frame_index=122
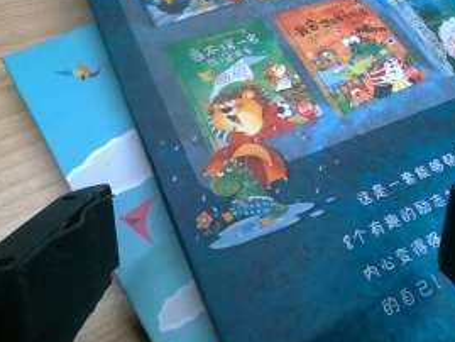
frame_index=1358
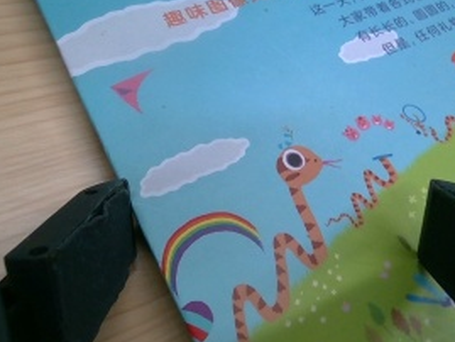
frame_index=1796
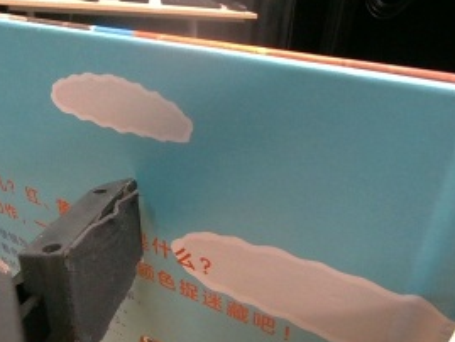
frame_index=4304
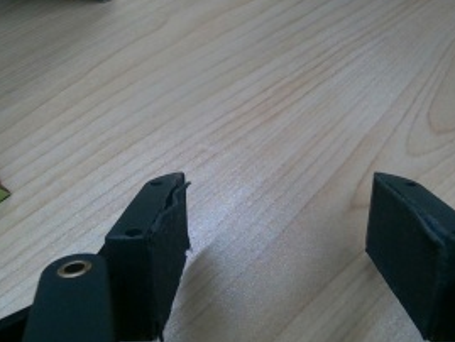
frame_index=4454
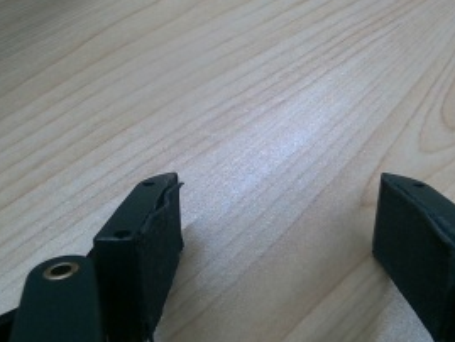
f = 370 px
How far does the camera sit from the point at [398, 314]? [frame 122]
88 mm
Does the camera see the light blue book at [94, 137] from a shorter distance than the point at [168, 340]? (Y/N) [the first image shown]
N
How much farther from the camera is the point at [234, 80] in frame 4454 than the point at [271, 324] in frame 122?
47 mm
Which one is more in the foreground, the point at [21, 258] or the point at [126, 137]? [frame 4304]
The point at [21, 258]
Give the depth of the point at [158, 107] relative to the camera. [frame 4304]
151 mm
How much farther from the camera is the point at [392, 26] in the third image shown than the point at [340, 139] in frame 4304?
1234 mm
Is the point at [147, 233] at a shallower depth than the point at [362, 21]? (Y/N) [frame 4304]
Y
